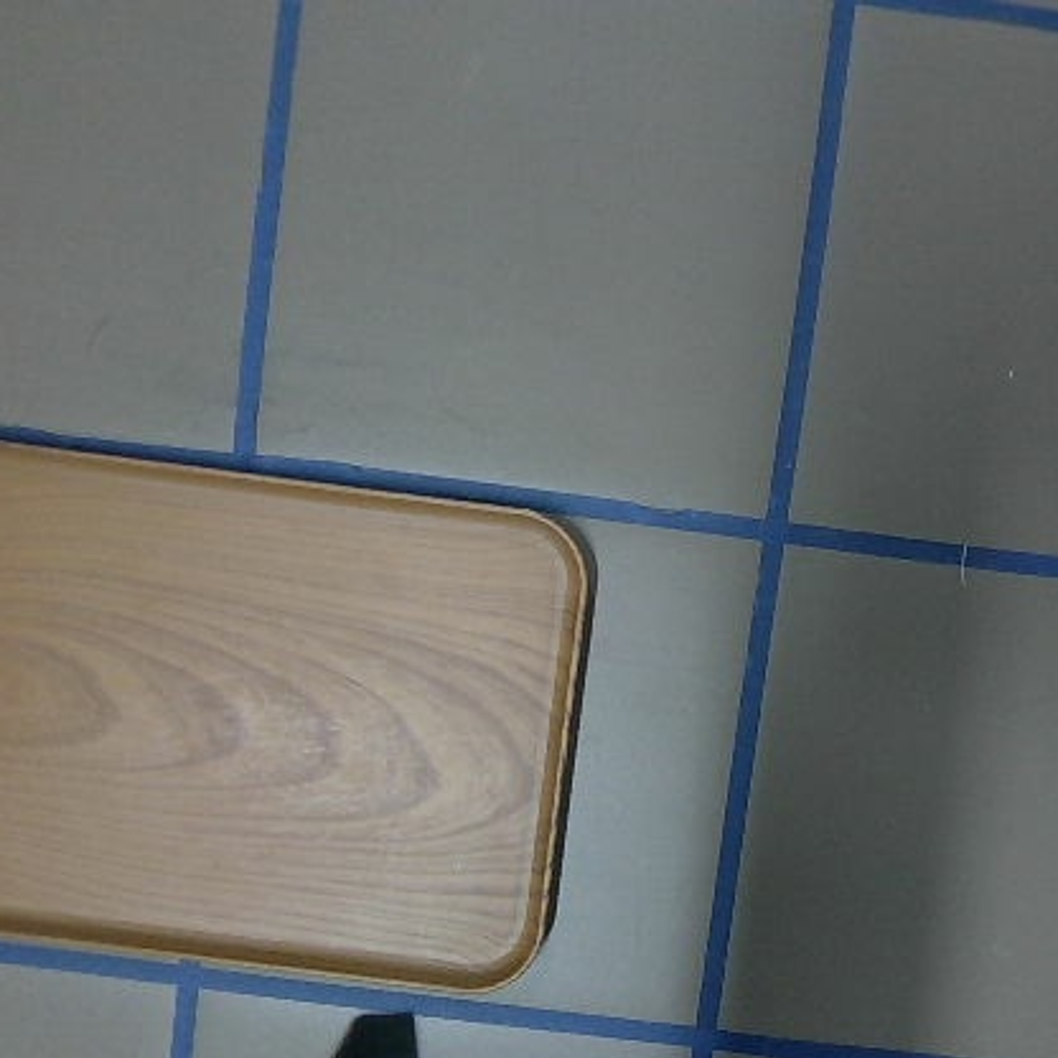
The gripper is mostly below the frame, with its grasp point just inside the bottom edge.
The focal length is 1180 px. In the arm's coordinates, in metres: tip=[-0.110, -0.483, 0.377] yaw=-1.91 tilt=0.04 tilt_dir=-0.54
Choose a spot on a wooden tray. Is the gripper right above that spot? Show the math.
Wooden tray: pixel (209, 713)
Where the gripper would land: (699, 687)
Gap right in the image ~ -0.224 m
Gap up in the image ~ -0.009 m
Image right, in the arm's axes = (cos(yaw), sin(yaw)) = (cos(-1.91), sin(-1.91)) = (-0.333, -0.943)
Image up, in the arm's axes = (-sin(yaw), cos(yaw)) = (0.943, -0.333)
Move = gap right * image right + gap up * image up = -0.224 * (-0.333, -0.943) + (-0.009) * (0.943, -0.333) = (0.066, 0.214) m
Target = tip + move = (-0.110, -0.483) + (0.066, 0.214) = (-0.044, -0.269) m
Length of the move = sqrt(0.066**2 + 0.214**2) = 0.224 m
Lined up (within 0.02 m)? 0.224 >= 0.02, so no
